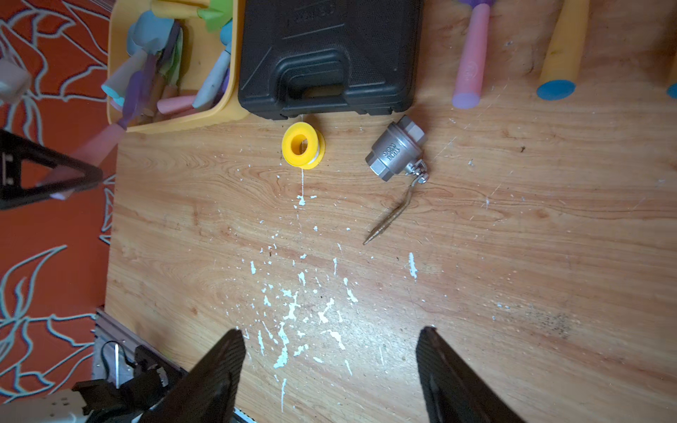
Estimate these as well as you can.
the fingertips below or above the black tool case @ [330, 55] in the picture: below
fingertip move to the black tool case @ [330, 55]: 0.004 meters left / 0.111 meters up / 0.248 meters forward
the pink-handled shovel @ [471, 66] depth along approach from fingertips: 0.206 meters
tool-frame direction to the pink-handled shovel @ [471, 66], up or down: up
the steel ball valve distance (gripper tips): 0.205 meters
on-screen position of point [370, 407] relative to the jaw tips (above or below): below
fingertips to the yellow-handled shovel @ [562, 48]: 0.290 meters
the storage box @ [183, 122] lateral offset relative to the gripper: 0.246 meters left
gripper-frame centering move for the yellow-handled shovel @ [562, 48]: 0.199 meters right / 0.111 meters up
